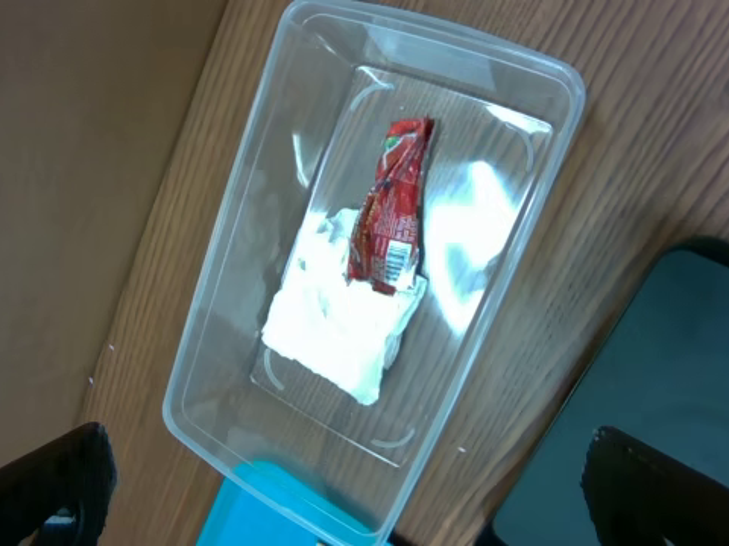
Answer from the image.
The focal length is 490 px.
Out of the spot at pixel (93, 495) and the spot at pixel (467, 519), the one further from the camera is the spot at pixel (467, 519).
Of the spot at pixel (126, 396) and the spot at pixel (403, 257), the more distant from the viewpoint is the spot at pixel (126, 396).
The spot at pixel (309, 58) sits 13.0 inches from the camera.
Along the camera's viewing axis, the spot at pixel (12, 85) is 12.1 inches out.
The range from the camera to the spot at pixel (385, 223) is 13.7 inches.
